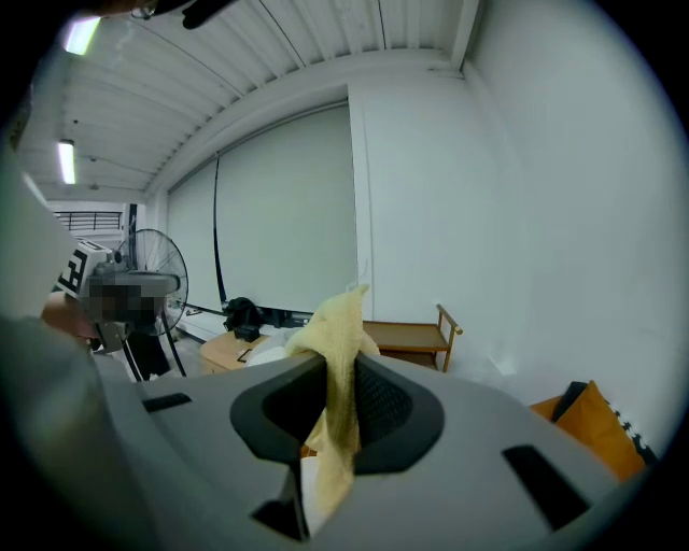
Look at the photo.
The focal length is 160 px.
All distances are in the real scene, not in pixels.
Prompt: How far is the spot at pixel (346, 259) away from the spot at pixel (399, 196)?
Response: 0.62 m

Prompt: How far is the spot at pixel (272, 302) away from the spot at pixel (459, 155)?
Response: 2.00 m

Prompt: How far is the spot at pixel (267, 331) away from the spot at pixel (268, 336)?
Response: 0.23 m

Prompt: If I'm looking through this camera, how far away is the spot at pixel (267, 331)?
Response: 1.50 m

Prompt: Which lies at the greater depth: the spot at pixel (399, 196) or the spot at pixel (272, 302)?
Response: The spot at pixel (272, 302)

